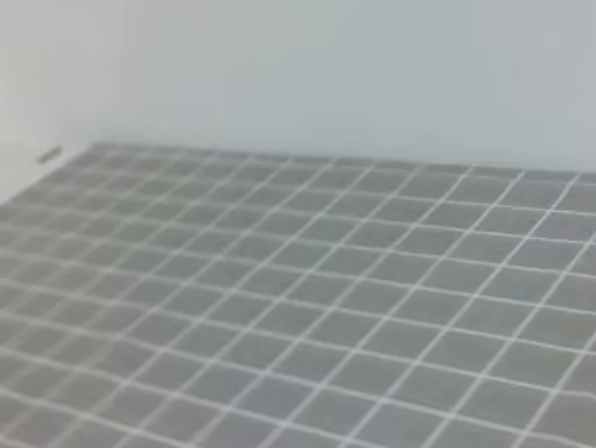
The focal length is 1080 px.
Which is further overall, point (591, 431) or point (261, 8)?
point (261, 8)

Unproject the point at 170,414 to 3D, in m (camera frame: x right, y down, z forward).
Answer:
(-0.075, 0.112, 0.631)

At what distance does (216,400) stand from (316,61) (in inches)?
11.79

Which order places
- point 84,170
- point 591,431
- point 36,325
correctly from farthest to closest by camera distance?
point 84,170 > point 36,325 > point 591,431

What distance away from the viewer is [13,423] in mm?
649

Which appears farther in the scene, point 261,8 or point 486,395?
point 261,8

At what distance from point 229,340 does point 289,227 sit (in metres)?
0.140

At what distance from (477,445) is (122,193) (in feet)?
1.487

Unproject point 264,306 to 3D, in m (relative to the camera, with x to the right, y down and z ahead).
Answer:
(-0.022, 0.054, 0.711)

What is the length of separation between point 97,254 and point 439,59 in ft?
0.962

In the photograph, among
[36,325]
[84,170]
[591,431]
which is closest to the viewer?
[591,431]

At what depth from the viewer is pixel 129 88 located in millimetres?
929

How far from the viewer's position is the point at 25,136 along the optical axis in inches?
40.43

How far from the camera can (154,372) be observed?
0.669 m

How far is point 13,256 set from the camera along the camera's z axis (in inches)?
33.69

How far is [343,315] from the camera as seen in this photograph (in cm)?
68.4

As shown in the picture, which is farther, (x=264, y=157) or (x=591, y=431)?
(x=264, y=157)

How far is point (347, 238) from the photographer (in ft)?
2.520

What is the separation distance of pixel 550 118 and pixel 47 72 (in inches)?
17.81

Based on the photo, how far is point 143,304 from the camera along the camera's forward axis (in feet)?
2.447

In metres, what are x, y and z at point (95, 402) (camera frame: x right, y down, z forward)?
(-0.123, 0.108, 0.656)

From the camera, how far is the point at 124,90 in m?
0.934

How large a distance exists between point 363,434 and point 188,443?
10.0cm
